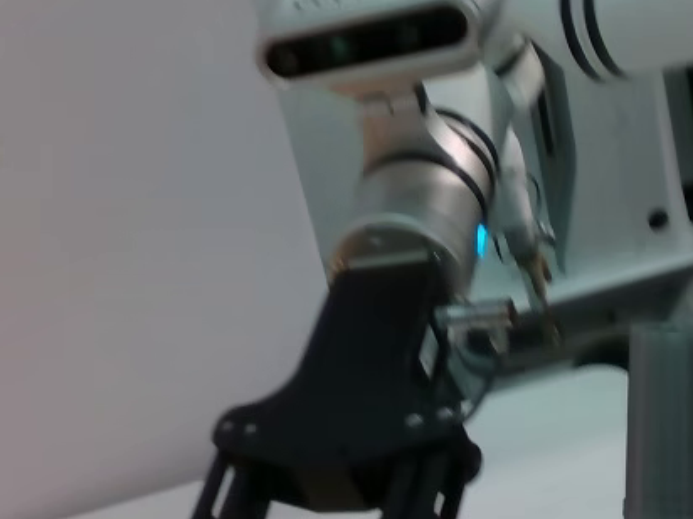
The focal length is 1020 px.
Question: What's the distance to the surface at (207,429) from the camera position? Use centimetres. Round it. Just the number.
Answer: 76

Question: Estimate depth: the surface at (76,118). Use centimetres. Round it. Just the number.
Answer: 69

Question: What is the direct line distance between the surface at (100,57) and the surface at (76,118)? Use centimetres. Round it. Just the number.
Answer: 4

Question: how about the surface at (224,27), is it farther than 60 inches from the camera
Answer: No

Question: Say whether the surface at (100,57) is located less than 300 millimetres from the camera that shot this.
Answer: No

